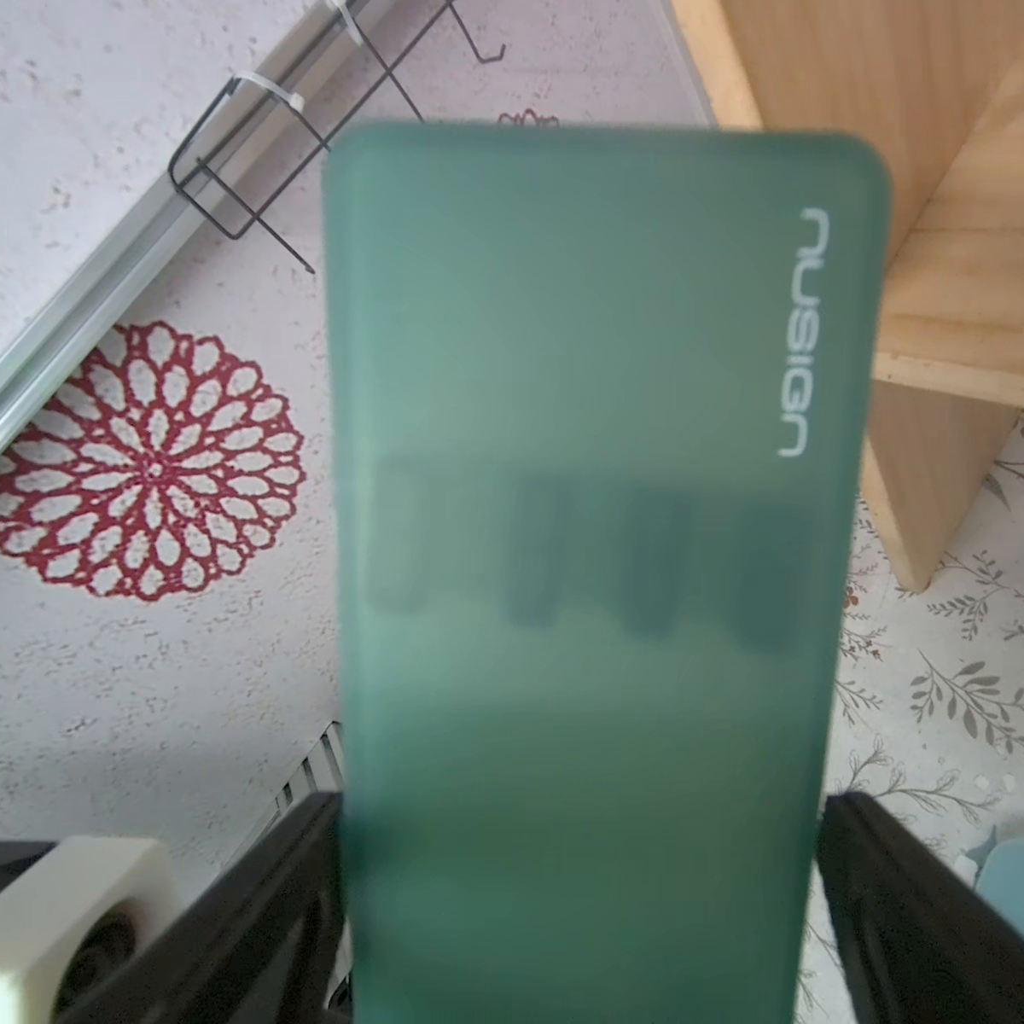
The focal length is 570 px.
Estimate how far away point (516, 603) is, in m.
0.08
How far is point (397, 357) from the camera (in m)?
0.08
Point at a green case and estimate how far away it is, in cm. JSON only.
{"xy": [602, 304], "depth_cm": 7.7}
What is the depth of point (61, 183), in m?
0.36
